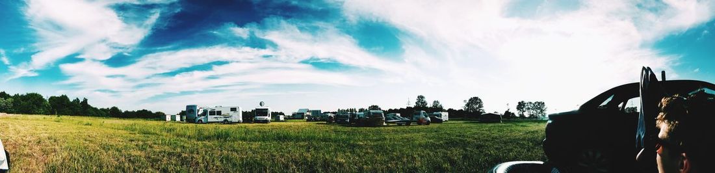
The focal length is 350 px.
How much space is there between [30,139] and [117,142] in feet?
12.6

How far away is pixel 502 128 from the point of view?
30.2 meters

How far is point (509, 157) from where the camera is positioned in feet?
32.9

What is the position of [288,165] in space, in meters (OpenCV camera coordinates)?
(-1.74, 1.98, 8.79)

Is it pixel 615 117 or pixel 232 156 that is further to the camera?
pixel 232 156

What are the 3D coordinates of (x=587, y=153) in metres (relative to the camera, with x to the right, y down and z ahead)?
(3.53, 1.03, 5.36)

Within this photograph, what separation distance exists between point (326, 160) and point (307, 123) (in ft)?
117

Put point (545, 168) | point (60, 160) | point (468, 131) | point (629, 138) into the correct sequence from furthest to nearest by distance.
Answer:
point (468, 131) > point (60, 160) > point (629, 138) > point (545, 168)

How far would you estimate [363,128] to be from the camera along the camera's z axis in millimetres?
30328

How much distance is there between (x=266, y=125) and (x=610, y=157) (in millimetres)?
37082

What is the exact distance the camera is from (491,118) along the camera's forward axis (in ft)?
203

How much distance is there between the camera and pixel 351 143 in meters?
14.5

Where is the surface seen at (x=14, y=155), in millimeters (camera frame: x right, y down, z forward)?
(-10033, 2026, 10242)

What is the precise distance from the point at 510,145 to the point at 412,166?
7098 mm

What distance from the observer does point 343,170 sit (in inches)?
318

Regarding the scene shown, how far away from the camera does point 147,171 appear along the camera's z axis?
26.1 feet

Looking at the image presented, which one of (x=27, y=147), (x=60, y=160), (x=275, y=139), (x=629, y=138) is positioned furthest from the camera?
(x=275, y=139)

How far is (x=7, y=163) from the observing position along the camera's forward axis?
18.0 feet

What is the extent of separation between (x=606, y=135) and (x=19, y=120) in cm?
5069

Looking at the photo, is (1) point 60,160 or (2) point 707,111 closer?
(2) point 707,111

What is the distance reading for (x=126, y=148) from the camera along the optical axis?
1233cm

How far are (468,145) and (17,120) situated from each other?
152 ft

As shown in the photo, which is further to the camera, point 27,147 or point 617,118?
point 27,147
